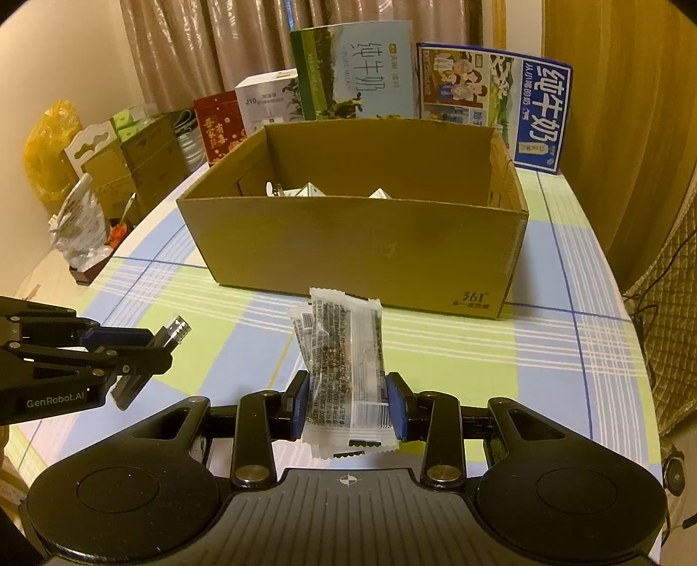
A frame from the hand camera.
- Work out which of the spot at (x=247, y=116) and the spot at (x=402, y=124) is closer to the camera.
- the spot at (x=402, y=124)
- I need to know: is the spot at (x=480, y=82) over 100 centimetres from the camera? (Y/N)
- N
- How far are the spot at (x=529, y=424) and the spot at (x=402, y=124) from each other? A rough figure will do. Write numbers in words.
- forty-one centimetres
